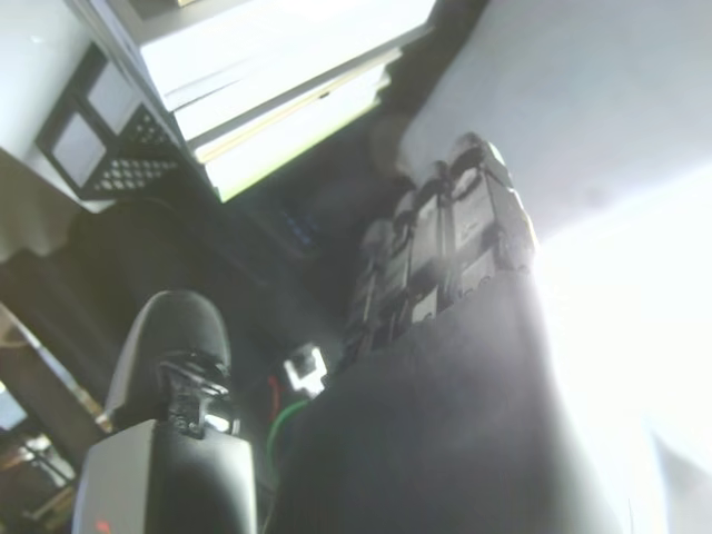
Question: Can you measure the point at (48, 116) to the point at (57, 140)? Report lengths in centimetres.
Answer: Roughly 2.4 cm.

Question: distance camera the point at (85, 156)
Report lengths in centimetres.
Answer: About 37.0 cm.

Question: Give me the range from the camera to the point at (582, 82). Report lengths in centimetres.
Answer: 28.2 cm, roughly.

Question: How far is the point at (57, 140) from me, looking through this camera? Report lengths in centimetres.
Answer: It's 37.1 cm away.

Question: need distance the point at (85, 156) to the point at (500, 21)
Report lengths in centimetres.
Answer: Best guess: 41.7 cm.

Question: Q: distance between the point at (616, 21) and the point at (582, 82)? Report lengths in centimetres.
Answer: Approximately 4.5 cm.

Question: Could you estimate how far the point at (254, 263) is from the camera? Report lengths in centimetres.
Answer: Approximately 59.6 cm.

Question: i need the depth for the point at (500, 21)
Report lengths in centimetres.
Answer: The camera is 30.4 cm from the point at (500, 21).

